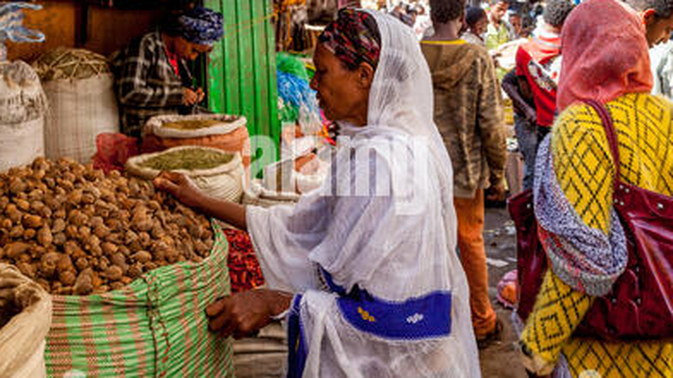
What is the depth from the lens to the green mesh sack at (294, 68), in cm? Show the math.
Opposite edges: (275, 57), (313, 71)
True size parallel to the image plane ~ 35.8 cm
Size in the image = sqrt((313 - 275)**2 + (71 - 57)**2) = 40 px
Focal length ~ 670 px
Distance = focal length * true size / size in the image = 670 * 35.8 / 40 = 599.6 cm
